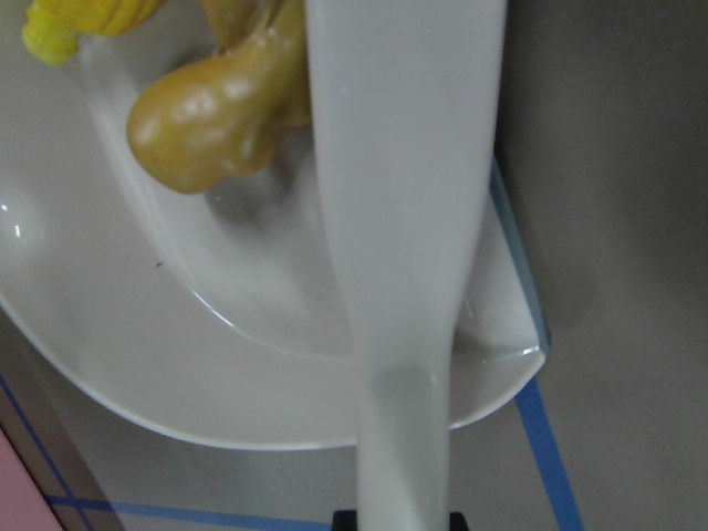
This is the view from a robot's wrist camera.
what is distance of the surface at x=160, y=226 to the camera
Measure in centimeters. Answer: Maybe 23.6cm.
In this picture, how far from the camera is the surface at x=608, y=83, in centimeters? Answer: I'd say 14.0cm.
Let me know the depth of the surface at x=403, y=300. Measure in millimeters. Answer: 124mm, roughly.
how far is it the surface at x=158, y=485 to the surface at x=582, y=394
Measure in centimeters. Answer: My estimate is 28.5cm.
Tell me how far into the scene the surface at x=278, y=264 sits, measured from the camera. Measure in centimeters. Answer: Close to 21.7cm.
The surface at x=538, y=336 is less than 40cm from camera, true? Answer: yes
